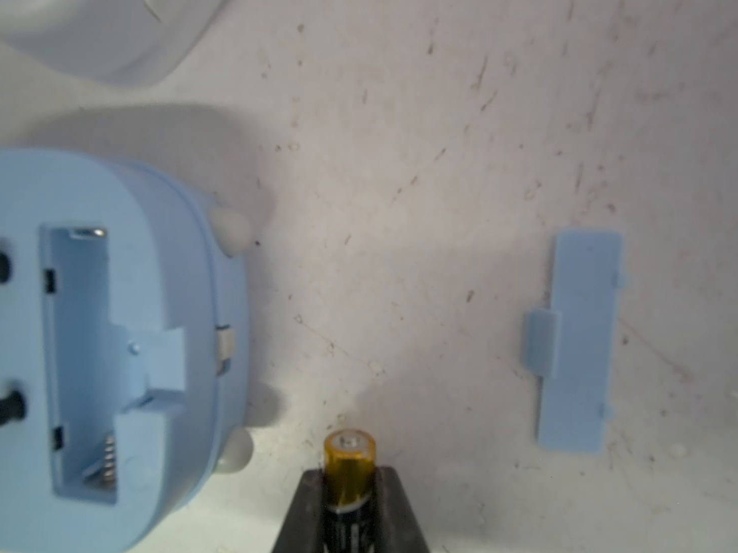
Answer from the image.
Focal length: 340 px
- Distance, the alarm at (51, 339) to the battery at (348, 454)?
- 7.3 cm
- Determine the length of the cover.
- 5.8 cm
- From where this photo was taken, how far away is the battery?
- 8.6 cm
